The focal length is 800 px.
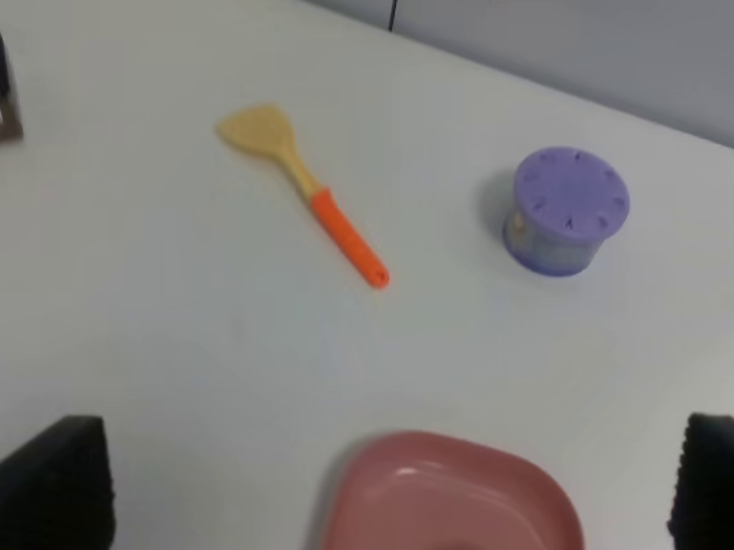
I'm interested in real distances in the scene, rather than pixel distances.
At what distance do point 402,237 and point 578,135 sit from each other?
6.87 inches

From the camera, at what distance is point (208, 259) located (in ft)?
1.662

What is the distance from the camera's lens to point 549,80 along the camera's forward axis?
2.110ft

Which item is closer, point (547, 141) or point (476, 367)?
point (476, 367)

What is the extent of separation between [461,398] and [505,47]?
304 millimetres

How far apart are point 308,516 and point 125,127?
29.5cm

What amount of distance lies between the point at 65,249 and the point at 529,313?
28.9 centimetres

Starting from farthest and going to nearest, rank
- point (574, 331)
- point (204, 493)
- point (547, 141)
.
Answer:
point (547, 141), point (574, 331), point (204, 493)

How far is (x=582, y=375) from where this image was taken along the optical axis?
489 mm

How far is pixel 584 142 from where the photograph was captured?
0.605 meters

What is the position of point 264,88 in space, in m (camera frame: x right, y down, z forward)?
(-0.075, -0.137, 0.595)

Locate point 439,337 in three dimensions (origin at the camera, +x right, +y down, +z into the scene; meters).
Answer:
(0.044, 0.038, 0.493)

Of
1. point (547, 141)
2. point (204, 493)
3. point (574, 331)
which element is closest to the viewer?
point (204, 493)

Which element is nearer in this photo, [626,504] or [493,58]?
[626,504]

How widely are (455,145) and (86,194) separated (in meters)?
0.255

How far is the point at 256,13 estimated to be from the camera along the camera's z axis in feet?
2.093

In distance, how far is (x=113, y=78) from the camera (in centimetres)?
58.1

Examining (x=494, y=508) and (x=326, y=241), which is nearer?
(x=494, y=508)

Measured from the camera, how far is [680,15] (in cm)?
56.2

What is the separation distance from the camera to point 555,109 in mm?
621

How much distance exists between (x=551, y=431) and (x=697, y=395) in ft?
0.324

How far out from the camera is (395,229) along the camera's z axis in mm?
536

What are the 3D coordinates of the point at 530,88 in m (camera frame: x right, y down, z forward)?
(0.128, -0.146, 0.632)
